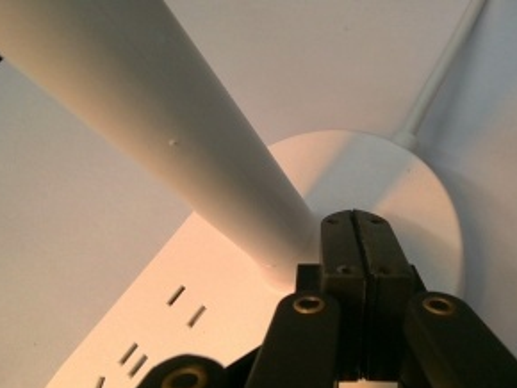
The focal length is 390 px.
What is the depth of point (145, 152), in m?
0.067
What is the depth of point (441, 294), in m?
0.071
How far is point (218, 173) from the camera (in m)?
0.077
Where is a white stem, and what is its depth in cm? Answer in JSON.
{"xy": [106, 50], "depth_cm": 5.3}
